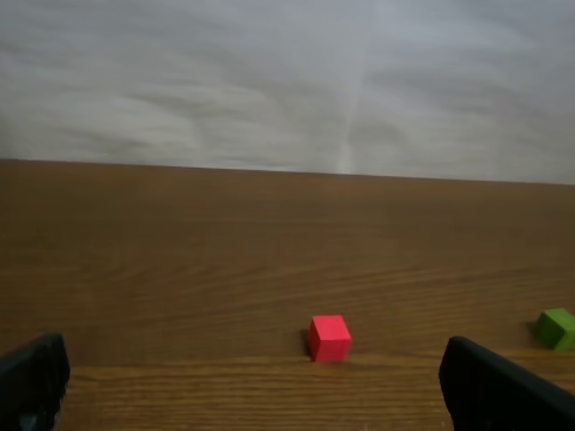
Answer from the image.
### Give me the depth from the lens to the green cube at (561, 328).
351 millimetres.

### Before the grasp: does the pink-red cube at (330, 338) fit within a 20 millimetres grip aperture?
No.

